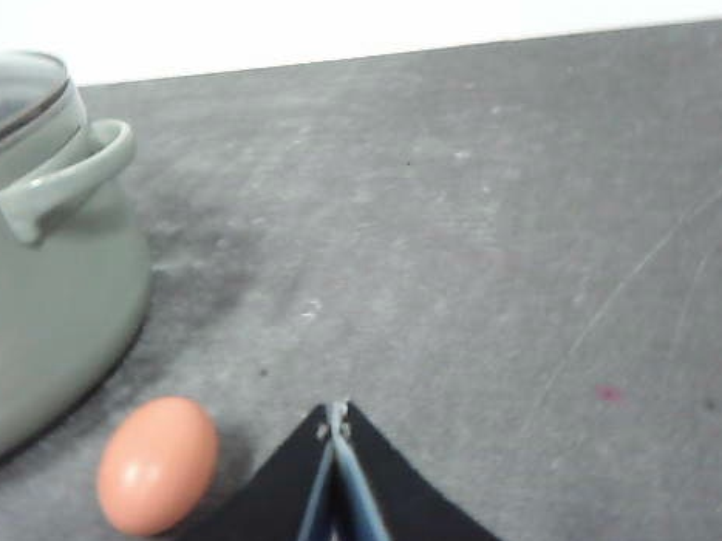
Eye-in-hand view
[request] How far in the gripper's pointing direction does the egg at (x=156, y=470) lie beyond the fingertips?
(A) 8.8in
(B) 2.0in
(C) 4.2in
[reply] C
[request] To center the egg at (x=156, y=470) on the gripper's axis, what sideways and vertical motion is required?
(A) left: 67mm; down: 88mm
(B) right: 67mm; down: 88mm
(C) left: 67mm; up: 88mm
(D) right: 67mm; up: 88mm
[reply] A
